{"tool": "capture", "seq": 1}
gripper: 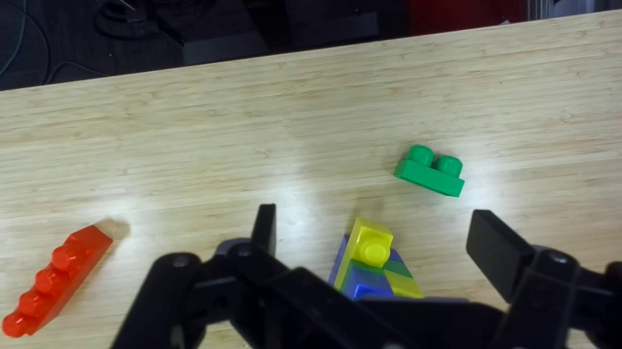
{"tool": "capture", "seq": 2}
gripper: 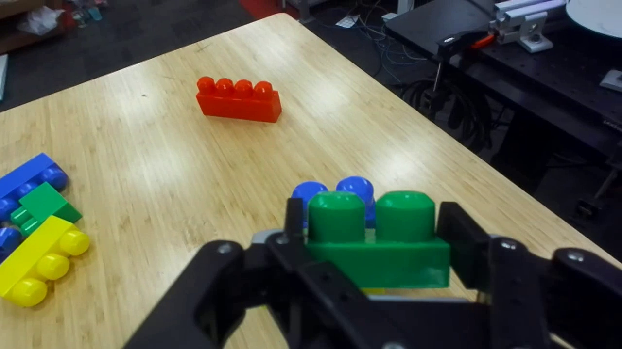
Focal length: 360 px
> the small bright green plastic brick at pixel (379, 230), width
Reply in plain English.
I'd say 1.0 in.
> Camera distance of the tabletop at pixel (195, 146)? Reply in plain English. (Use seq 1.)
I'd estimate 16.0 in.
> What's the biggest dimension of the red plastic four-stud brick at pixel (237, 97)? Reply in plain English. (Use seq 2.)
I'd put the red plastic four-stud brick at pixel (237, 97) at 5.3 in.
